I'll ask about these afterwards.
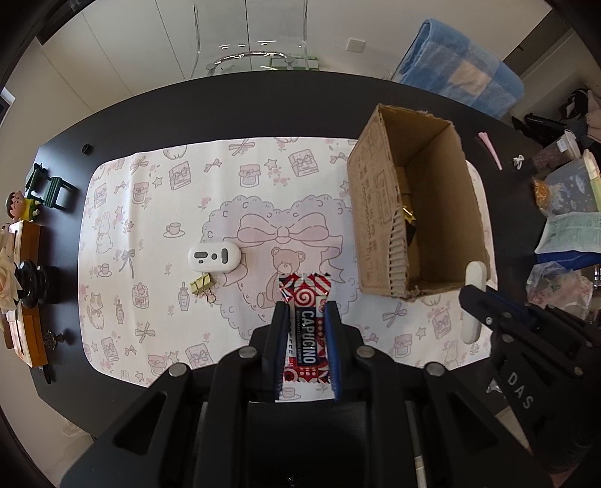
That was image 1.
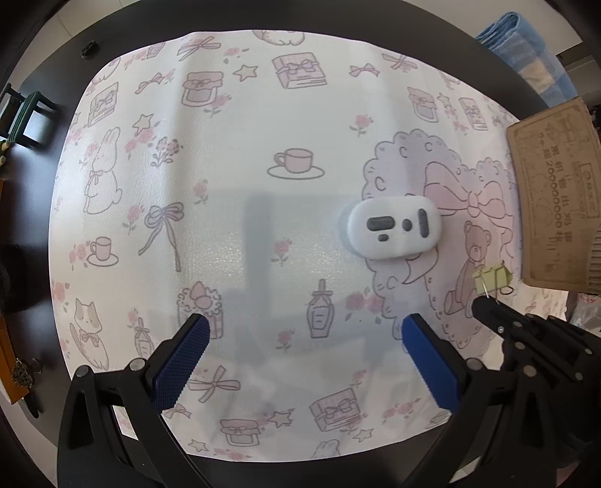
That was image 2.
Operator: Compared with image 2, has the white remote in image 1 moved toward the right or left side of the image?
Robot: Left
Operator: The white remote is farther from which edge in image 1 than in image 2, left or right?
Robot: Right
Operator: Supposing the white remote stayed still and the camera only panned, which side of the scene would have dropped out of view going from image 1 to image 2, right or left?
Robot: Right
